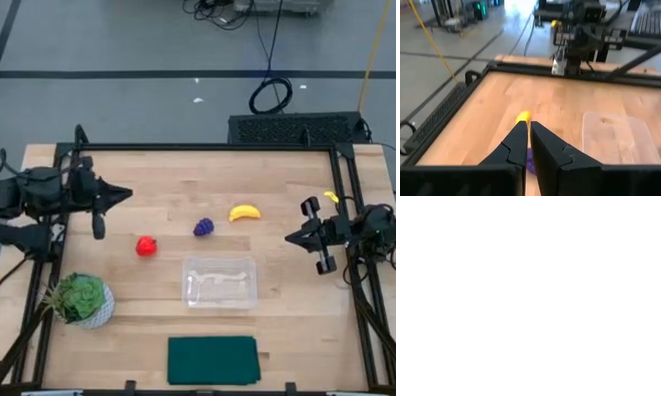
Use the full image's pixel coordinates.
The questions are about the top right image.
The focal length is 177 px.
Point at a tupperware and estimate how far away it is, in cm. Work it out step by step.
Location: (615, 136)
Endpoints: (582, 137), (651, 138)
Size in the image = √((651 − 582)² + (138 − 137)²) = 69 px
Actual size ≈ 18.3 cm
Distance from the camera = focal length × actual size / size in the image = 177 × 18.3 / 69 = 46.9 cm
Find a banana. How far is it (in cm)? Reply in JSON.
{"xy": [523, 115], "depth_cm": 52.1}
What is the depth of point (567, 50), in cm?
66.3
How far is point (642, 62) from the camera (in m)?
0.616
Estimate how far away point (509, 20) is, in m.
4.766
